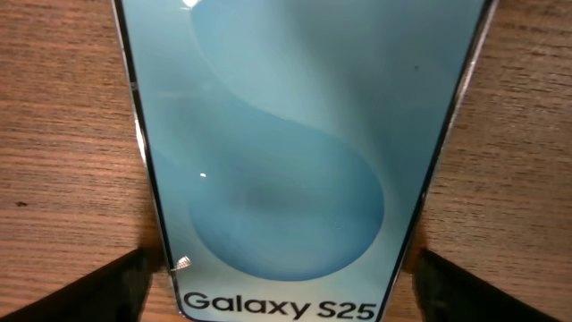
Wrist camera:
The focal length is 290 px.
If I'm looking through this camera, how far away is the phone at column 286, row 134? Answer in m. Approximately 0.072 metres.
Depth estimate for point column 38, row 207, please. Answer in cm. Around 8.7 centimetres.
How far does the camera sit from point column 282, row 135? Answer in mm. Around 72 millimetres.
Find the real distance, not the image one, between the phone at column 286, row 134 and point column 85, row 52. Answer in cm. About 4.9 centimetres apart.
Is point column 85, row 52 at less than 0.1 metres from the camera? Yes.
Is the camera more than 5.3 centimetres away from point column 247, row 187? Yes.
